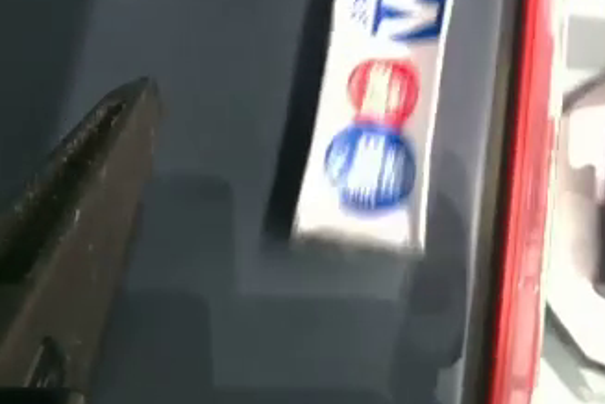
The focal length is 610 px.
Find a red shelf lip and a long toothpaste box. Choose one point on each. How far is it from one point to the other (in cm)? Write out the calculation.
Red shelf lip: pixel (535, 130), depth ≈ 20.5 cm
Long toothpaste box: pixel (367, 176), depth ≈ 16.1 cm
Offset across the image ≈ 5.9 cm
Depth offset = 20.5 − 16.1 = 4.4 cm
Total distance = √(offset across the image² + depth offset²) = √(5.9² + 4.4²) = 7.4 cm
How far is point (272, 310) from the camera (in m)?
0.193
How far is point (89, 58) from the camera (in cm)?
21.8
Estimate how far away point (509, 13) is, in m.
0.214
